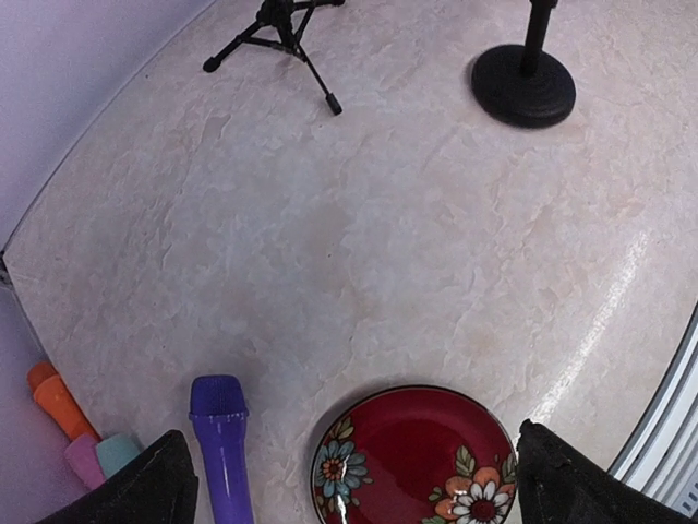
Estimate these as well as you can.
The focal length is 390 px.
Is the strip of image to the left of the purple microphone at pixel (219, 414) wider than the strip to its right?
[A] no
[B] yes
Answer: A
For a grab at the centre of this view, which way would the grab be too far relative to the purple microphone at pixel (219, 414), left or right?
[A] left
[B] right
Answer: B
